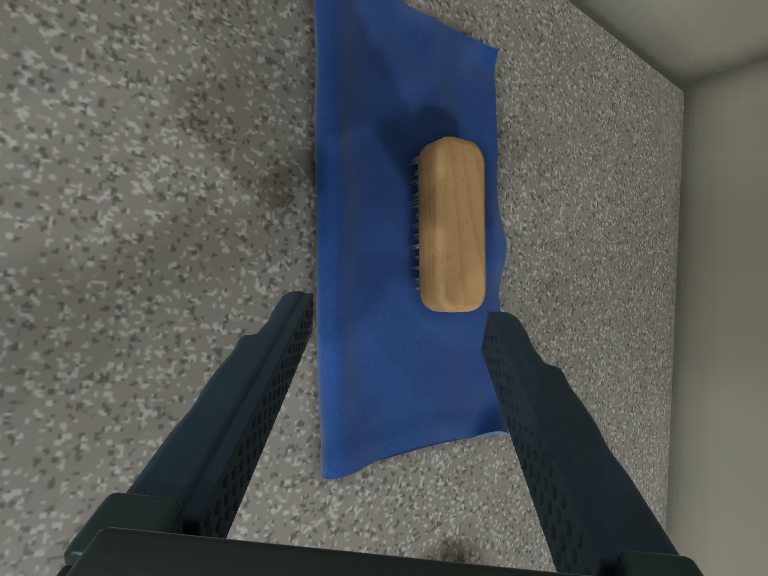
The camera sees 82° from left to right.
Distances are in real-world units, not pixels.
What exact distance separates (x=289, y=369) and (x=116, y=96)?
0.483 feet

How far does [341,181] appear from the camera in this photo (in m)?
0.230

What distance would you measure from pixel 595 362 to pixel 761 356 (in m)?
0.164

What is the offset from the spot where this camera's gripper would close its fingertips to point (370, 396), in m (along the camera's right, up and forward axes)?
(-0.013, -0.047, 0.077)

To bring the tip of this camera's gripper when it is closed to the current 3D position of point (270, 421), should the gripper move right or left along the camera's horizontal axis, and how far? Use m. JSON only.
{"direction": "left", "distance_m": 0.035}

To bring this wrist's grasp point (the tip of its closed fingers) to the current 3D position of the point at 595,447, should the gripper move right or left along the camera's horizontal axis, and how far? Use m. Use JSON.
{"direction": "right", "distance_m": 0.041}

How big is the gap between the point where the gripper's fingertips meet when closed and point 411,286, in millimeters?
97

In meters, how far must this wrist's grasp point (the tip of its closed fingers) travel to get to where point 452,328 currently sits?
0.119

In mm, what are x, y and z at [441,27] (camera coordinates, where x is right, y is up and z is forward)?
(36, 162, 275)

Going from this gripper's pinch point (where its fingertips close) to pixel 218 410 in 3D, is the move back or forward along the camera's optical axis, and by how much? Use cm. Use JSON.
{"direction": "back", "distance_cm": 7.2}

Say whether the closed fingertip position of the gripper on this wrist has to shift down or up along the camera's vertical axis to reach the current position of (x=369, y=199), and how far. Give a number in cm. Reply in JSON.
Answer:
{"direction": "up", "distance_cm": 6.2}

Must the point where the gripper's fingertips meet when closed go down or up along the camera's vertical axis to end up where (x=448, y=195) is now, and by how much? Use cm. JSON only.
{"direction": "up", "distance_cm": 6.2}

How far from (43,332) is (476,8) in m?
0.320

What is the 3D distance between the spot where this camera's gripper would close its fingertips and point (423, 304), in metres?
0.102

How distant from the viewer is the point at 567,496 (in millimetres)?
86

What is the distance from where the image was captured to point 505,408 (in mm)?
129

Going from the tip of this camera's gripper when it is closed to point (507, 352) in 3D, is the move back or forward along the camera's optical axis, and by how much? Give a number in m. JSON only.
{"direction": "back", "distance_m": 0.032}

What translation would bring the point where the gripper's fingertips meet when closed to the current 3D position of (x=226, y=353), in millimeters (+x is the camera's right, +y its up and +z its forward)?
(-81, -19, 44)

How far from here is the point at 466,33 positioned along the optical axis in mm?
303

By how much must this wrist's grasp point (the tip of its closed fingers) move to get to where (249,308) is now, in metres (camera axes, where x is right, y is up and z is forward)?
(-0.072, 0.003, 0.051)
